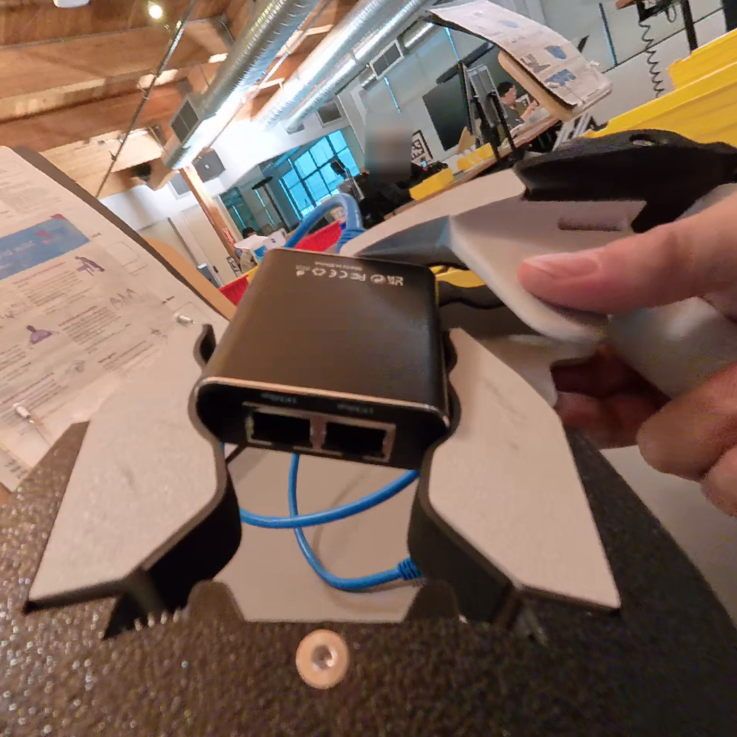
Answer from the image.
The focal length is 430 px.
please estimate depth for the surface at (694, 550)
7.7 inches

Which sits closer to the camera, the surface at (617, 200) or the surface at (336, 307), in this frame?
The surface at (336, 307)

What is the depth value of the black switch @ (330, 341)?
3.9 inches

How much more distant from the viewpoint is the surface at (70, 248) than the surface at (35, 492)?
16.1 inches

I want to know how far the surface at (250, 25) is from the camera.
157.2 inches

